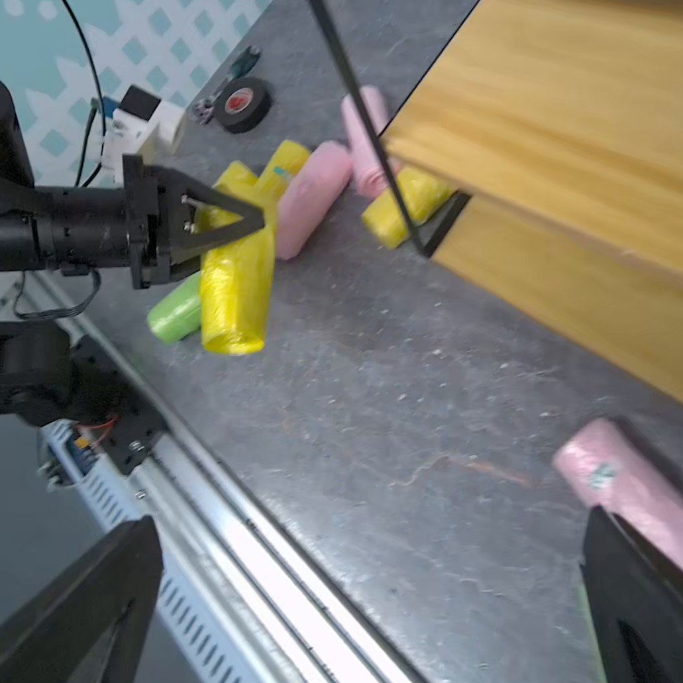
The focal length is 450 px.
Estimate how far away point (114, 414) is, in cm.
52.8
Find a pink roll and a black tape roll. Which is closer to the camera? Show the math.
Pink roll: at (611, 478), depth ~ 32.1 cm
Black tape roll: at (244, 101), depth ~ 66.8 cm
Compare the depths: 32.1 < 66.8
Closer: pink roll
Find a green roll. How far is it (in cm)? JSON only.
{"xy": [173, 318], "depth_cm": 51.8}
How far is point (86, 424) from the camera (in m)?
0.51
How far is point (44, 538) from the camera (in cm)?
50.9
